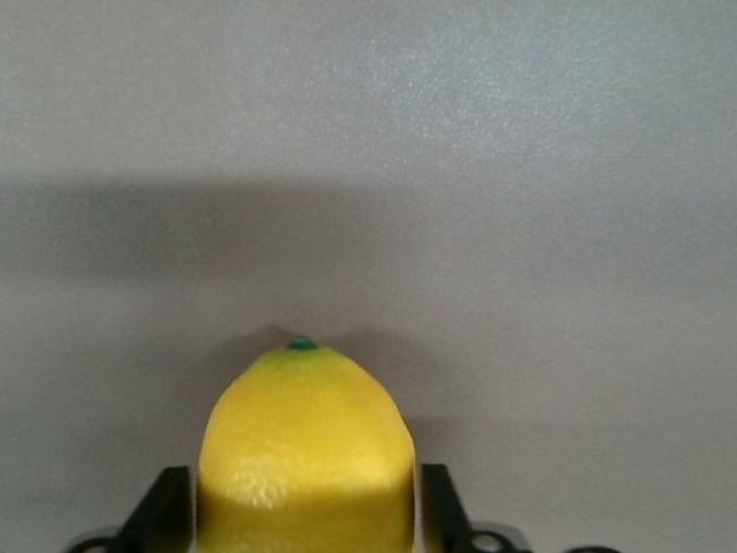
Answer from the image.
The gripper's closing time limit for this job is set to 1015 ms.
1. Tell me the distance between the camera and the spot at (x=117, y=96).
15.8 cm.
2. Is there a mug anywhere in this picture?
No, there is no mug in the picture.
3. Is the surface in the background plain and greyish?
Yes, plain and greyish.
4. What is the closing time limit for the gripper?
The gripper's closing time limit is 1015 ms.
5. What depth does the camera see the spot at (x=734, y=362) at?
18.5 cm.
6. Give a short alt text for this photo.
Lemon between black gripper fingers
